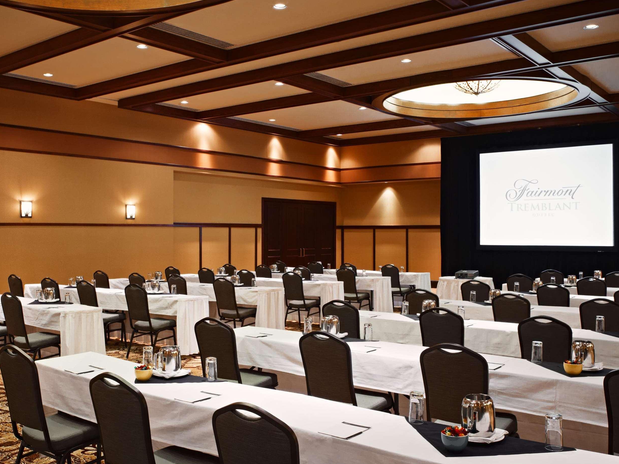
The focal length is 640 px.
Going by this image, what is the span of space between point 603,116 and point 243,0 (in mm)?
9628

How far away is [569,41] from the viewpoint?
891 cm

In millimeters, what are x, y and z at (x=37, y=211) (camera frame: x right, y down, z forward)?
(-5029, -381, 11444)

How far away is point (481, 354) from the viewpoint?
4494 mm

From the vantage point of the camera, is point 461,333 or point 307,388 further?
point 461,333

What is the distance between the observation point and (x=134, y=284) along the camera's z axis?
28.2 feet

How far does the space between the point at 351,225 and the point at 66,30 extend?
12930 mm

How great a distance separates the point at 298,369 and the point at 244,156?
10.9 meters

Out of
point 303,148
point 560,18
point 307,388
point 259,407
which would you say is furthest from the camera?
point 303,148

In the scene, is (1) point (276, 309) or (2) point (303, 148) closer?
(1) point (276, 309)

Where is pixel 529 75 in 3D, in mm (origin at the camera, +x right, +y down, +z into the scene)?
(3371, -2393, 10360)

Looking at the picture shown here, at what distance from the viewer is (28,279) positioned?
11.2 meters

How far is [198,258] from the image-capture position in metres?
15.1

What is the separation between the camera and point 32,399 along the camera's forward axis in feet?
11.3

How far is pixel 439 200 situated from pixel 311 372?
14.6m

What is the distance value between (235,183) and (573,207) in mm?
7897

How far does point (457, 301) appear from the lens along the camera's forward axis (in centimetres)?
822

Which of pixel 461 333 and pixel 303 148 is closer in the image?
pixel 461 333

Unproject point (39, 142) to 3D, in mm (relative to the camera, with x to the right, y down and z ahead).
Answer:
(-4915, -1621, 11370)

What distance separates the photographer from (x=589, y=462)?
2.58 metres

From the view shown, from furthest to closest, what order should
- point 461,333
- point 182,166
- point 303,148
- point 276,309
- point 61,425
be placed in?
1. point 303,148
2. point 182,166
3. point 276,309
4. point 461,333
5. point 61,425

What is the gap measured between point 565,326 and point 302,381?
7.20 feet

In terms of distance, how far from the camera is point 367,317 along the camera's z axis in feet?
23.4
